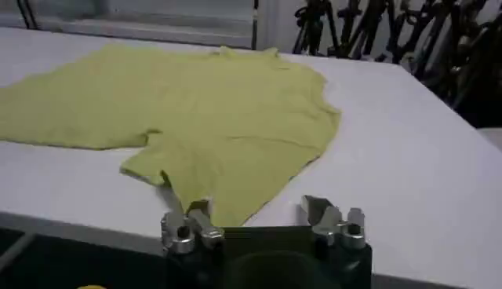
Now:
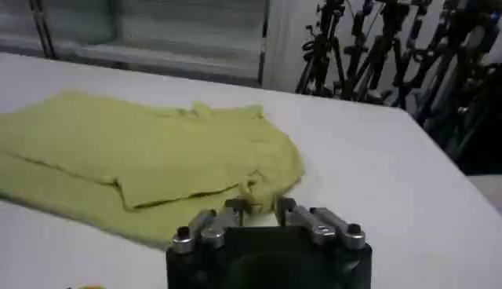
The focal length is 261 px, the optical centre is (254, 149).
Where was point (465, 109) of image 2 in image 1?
[458, 69]
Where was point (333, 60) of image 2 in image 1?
[327, 25]
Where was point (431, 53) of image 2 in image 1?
[425, 14]
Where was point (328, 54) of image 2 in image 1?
[321, 18]
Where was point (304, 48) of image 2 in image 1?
[297, 15]
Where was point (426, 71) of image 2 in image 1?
[420, 33]
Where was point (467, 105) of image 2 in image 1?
[460, 65]
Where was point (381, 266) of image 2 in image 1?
[386, 188]
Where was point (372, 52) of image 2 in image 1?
[365, 15]
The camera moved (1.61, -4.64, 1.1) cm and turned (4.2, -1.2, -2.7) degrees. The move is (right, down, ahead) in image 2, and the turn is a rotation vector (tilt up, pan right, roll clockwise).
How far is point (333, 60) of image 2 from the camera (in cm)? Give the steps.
Match in image 1: (327, 25)
Lens distortion: small
Corrected for the turn = (327, 25) rotated by (-4.2, 1.2, 2.7) degrees = (336, 51)
Shift in y = 51 - 60 = -9 px, too small to triangulate
Depth ≈ 136.7 cm
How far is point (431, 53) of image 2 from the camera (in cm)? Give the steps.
Match in image 1: (425, 14)
Lens distortion: small
Corrected for the turn = (425, 14) rotated by (-4.2, 1.2, 2.7) degrees = (433, 44)
Shift in y = 44 - 53 = -9 px, too small to triangulate
Depth ≈ 119.2 cm
